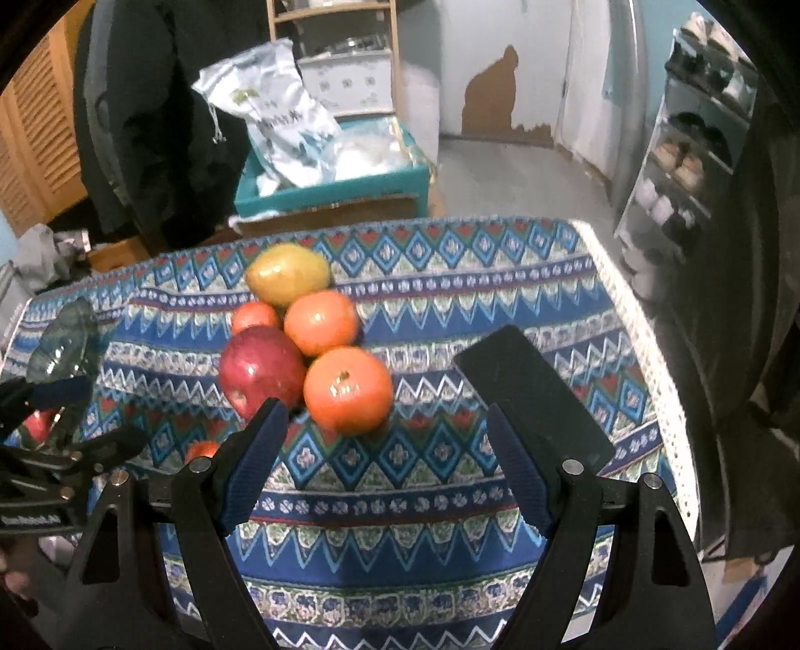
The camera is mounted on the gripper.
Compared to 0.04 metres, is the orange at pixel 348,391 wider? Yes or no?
Yes.
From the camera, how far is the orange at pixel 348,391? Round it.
0.20 metres.
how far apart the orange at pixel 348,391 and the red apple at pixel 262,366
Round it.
0.06 metres.
